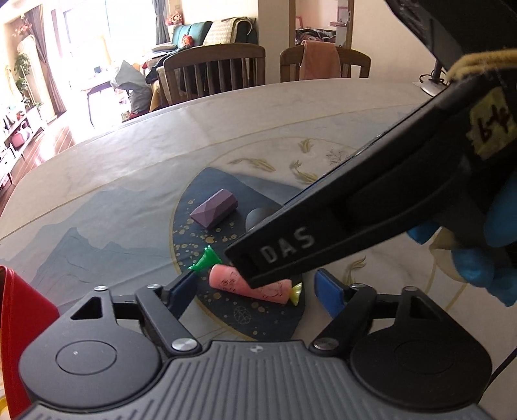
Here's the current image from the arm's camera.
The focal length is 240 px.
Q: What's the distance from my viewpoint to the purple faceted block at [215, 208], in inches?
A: Around 7.5 in.
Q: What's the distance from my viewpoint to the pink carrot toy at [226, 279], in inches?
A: Around 5.9 in.
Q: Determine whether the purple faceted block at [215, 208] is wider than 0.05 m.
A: no
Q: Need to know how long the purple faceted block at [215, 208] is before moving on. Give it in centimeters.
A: It comes to about 3.8 cm.
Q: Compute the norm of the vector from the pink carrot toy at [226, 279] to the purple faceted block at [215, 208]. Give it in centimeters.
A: My estimate is 6.4 cm.
